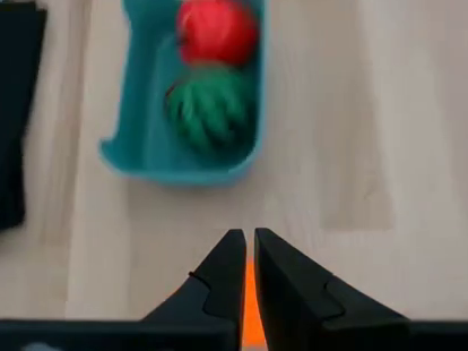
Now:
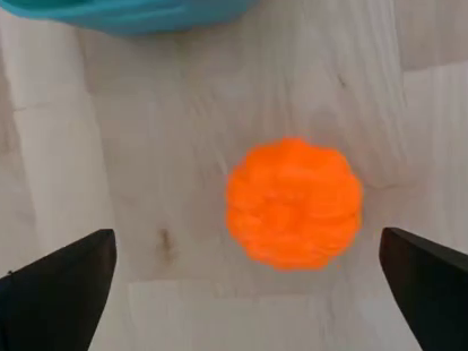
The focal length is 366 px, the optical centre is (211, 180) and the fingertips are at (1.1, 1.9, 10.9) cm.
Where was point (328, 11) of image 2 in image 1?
[282, 193]
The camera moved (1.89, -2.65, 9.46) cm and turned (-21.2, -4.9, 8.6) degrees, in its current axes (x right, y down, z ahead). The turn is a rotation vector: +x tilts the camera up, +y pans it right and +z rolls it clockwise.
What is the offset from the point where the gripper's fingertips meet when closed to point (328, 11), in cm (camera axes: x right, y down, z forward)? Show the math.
Match in image 1: (282, 193)
Lens distortion: small
With the camera's turn undone = (282, 193) rotated by (21.2, 4.9, -8.6) degrees = (312, 37)
Shift in y = 37 - 11 = 26 px
Pixels from centre = 37 - 180 = -143 px
Depth = (focal length · move down - pixels from centre · move ahead) / shift = (366 · (-2.65) - (-143) · 9.46) / 26 = (-969.9 - (-1352.78)) / 26 = 382.88 / 26 = 14.7 cm
Right of the camera = (x - centre x) · depth / focal length = (328 - 211) · 14.7 / 366 = 4.7 cm
Down from the camera = (y - centre y) · depth / focal length = (11 - 180) · 14.7 / 366 = -6.8 cm
From the fingertips = (right, down, depth) - fingertips = (4.7, -6.8, 14.7) - (1.1, 1.9, 10.9) = (3.6, -8.7, 3.8) cm
If I closed now, would that point be between the fingertips? no
